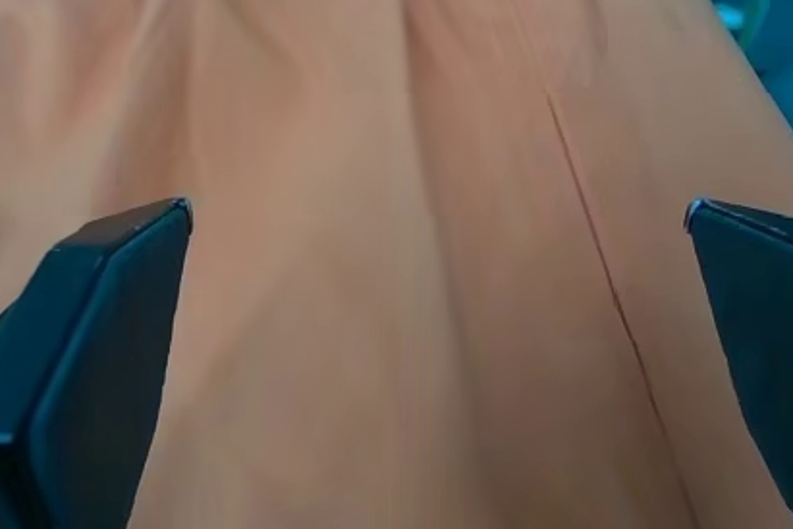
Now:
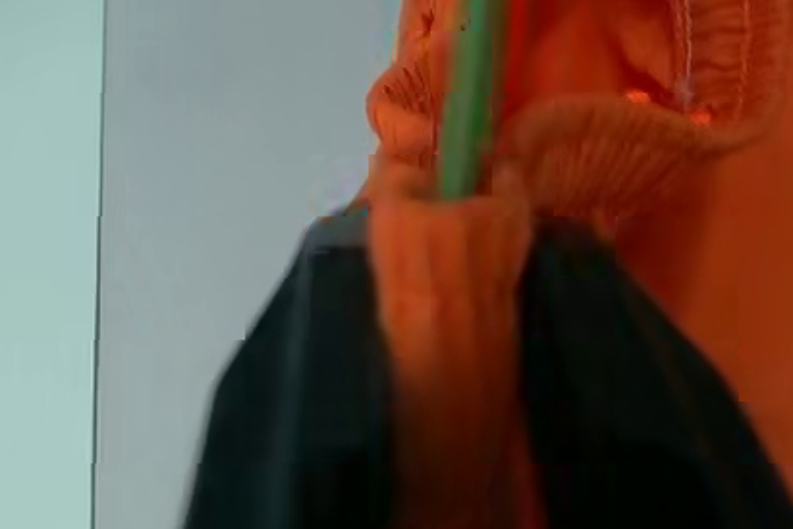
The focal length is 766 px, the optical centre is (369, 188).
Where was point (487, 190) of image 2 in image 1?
moved
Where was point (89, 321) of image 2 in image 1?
out of view
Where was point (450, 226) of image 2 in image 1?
moved
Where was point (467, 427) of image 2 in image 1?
moved
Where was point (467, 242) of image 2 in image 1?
moved
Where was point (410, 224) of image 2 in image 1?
moved
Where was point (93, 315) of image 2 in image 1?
out of view
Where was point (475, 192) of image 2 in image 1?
moved
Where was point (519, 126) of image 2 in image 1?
moved
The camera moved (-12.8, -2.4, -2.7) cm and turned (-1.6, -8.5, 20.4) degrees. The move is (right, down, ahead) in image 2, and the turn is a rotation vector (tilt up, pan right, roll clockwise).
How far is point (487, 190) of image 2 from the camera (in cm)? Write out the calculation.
Match in image 1: it moved, so can't triangulate
Estimated depth ≈ 7.4 cm
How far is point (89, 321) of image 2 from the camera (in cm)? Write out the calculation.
Match in image 1: out of view, so can't triangulate
Estimated depth ≈ 34.6 cm
